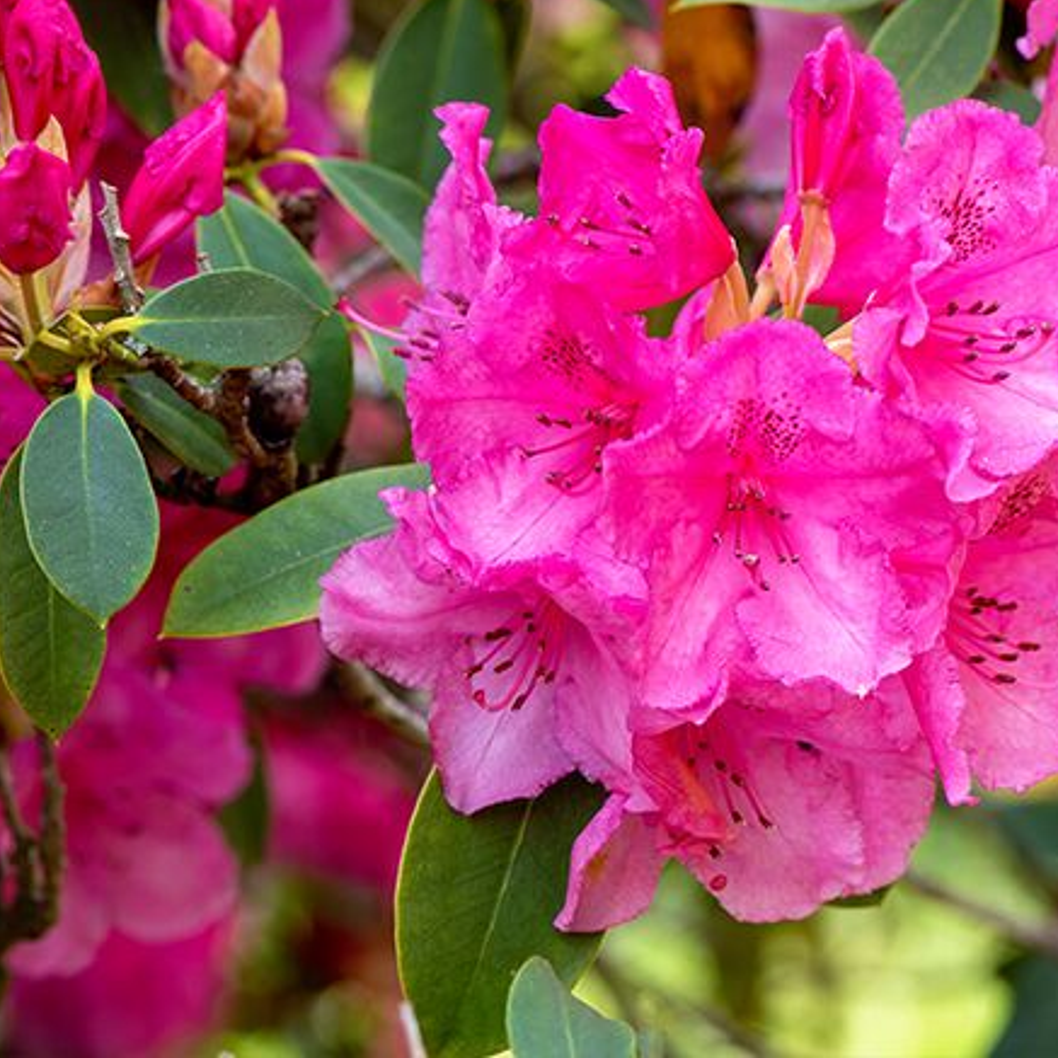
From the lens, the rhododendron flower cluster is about 21.6 inches away.
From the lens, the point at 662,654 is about 21.2 inches away.
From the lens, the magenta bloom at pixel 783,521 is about 21.7 inches away.
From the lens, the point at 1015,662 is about 22.9 inches away.
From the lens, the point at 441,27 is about 28.9 inches away.
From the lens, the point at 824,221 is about 21.9 inches away.
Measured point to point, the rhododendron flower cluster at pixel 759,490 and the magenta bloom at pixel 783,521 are 0.3 inches apart.
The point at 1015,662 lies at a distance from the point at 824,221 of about 3.2 inches.
